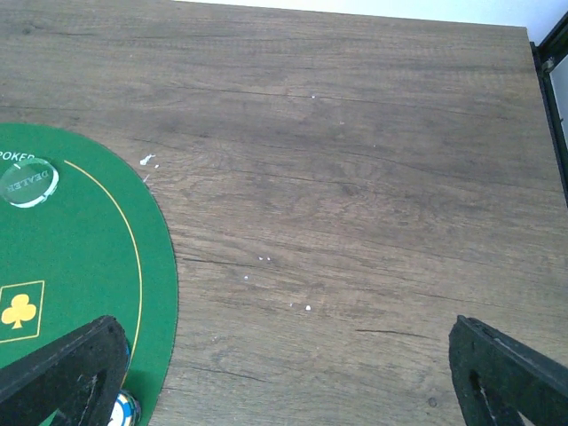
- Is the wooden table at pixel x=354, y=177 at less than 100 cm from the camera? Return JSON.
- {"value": true}
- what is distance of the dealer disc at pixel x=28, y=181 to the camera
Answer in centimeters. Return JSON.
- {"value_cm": 39.6}
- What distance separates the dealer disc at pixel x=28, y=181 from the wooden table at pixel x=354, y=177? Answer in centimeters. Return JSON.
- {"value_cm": 37.8}
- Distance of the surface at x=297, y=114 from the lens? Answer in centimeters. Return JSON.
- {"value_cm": 44.3}
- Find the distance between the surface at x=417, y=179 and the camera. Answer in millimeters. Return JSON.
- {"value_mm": 405}
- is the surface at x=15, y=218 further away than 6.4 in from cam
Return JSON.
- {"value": true}
